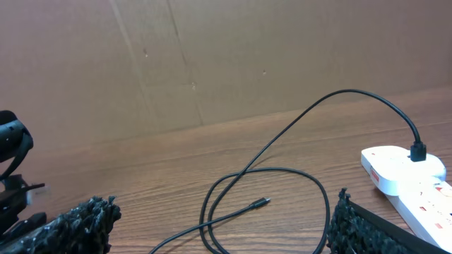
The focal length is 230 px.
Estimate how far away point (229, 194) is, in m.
0.377
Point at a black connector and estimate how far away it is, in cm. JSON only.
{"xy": [418, 154], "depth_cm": 26.0}
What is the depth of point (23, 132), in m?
0.336
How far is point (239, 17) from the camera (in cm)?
53.8
